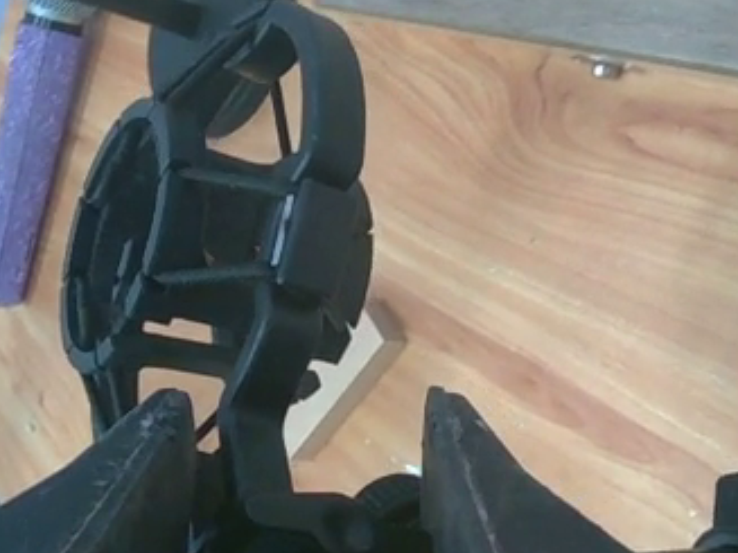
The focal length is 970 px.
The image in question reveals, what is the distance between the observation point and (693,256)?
0.986 feet

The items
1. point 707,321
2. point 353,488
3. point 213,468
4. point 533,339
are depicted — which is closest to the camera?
point 213,468

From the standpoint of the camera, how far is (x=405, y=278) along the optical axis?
0.389 metres

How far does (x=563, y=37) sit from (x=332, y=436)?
190 mm

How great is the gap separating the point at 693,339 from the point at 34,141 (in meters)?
0.444

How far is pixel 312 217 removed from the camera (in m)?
0.161

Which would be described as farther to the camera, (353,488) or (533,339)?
(353,488)

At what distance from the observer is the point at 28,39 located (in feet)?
1.925

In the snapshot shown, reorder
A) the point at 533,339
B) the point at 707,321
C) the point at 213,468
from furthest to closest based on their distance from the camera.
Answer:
the point at 533,339, the point at 707,321, the point at 213,468

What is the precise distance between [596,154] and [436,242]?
7.5cm

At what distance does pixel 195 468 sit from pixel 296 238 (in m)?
0.041

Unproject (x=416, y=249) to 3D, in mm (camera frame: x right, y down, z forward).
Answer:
(18, -11, 386)

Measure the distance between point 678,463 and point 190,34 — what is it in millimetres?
317

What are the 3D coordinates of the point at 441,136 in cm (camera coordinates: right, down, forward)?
(2.8, -5.5, 38.3)

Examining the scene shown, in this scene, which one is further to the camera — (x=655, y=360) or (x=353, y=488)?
(x=353, y=488)

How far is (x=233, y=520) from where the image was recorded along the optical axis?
13.3 cm

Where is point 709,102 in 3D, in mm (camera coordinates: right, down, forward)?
(104, -53, 302)

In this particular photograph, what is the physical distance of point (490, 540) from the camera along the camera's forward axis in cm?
8.7

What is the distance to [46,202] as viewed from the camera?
24.52 inches

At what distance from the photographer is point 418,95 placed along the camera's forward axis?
394 mm

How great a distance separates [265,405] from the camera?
0.511 feet

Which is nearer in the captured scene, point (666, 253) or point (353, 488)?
point (666, 253)

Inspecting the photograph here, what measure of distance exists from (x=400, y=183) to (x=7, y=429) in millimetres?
383
